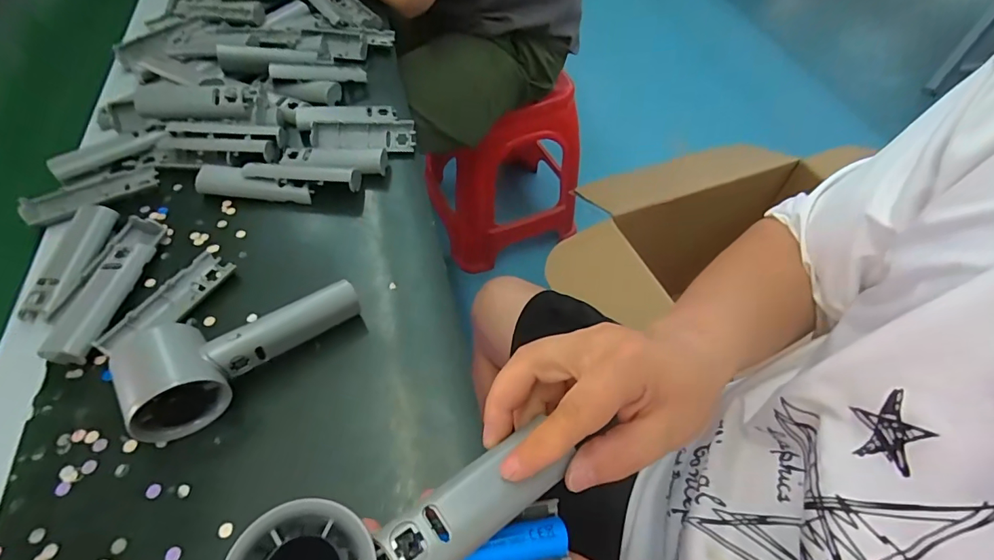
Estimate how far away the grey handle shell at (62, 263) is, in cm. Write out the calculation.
Edge pixels: (101, 206), (32, 321)
Real size ≈ 11.0 cm
Size in pixels = √((101 - 32)² + (321 - 206)²) = 134 px
Focal length ≈ 470 px
Depth = focal length · real size / size in pixels = 470 · 11.0 / 134 = 38.6 cm
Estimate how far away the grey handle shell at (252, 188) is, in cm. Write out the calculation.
Edge pixels: (195, 179), (311, 192)
Real size ≈ 11.0 cm
Size in pixels = √((311 - 195)² + (192 - 179)²) = 117 px
Depth = focal length · real size / size in pixels = 470 · 11.0 / 117 = 44.2 cm
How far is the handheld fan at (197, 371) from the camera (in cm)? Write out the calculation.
Edge pixels: (112, 379), (360, 312)
Real size ≈ 18.0 cm
Size in pixels = √((360 - 112)² + (379 - 312)²) = 257 px
Depth = focal length · real size / size in pixels = 470 · 18.0 / 257 = 32.9 cm
